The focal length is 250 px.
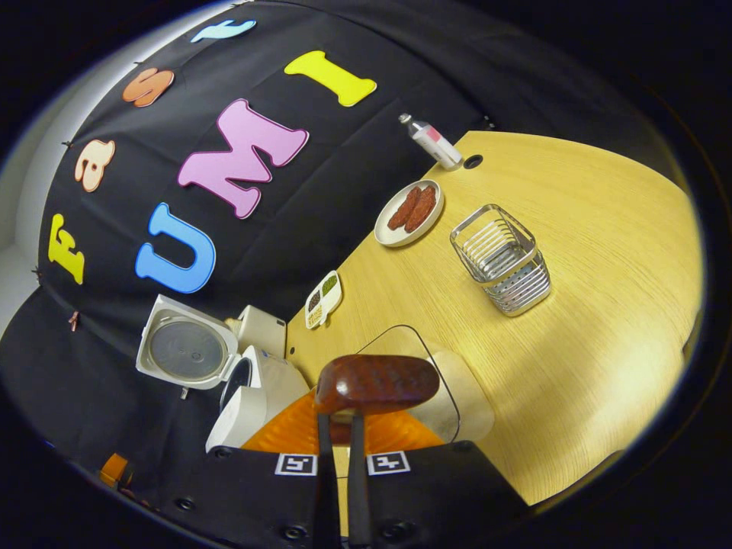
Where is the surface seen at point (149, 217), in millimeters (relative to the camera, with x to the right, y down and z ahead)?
(-749, -237, 589)

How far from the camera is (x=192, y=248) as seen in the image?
69.8cm

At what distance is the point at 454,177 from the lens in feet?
1.694

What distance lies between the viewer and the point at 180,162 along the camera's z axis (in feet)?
1.795

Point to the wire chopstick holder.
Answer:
[502, 258]

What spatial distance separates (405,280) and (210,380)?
1.865 ft

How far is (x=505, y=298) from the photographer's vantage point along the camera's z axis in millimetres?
239

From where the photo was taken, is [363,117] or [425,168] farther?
[425,168]

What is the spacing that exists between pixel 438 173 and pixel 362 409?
0.654 meters

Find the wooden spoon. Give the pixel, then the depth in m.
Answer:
(377, 383), 0.070 m

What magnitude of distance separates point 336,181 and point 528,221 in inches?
22.56

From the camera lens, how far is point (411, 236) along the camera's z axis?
49.4 cm

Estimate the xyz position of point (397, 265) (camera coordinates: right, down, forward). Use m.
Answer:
(0.067, -0.021, 0.516)

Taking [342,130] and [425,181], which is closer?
[425,181]

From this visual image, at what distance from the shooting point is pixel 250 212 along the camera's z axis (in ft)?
2.275

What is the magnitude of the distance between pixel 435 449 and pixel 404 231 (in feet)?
1.728

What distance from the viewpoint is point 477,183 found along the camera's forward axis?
17.33 inches

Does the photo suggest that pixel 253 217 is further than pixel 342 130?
Yes

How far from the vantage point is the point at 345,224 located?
78.1 cm
